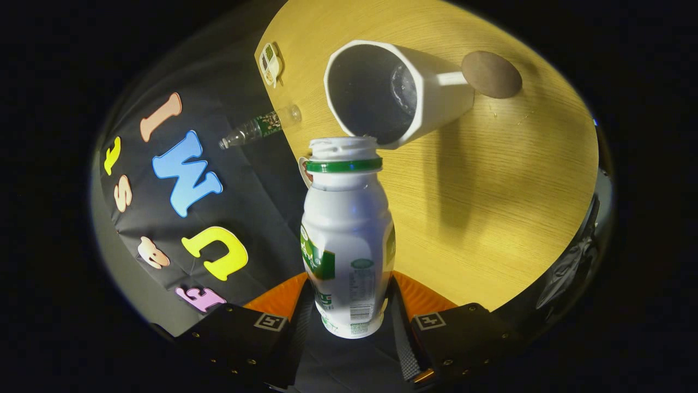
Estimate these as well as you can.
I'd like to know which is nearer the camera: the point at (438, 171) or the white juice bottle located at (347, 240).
The white juice bottle located at (347, 240)

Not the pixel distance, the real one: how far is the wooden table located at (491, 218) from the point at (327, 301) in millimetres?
197 millimetres

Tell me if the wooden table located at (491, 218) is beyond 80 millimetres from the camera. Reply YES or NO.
YES

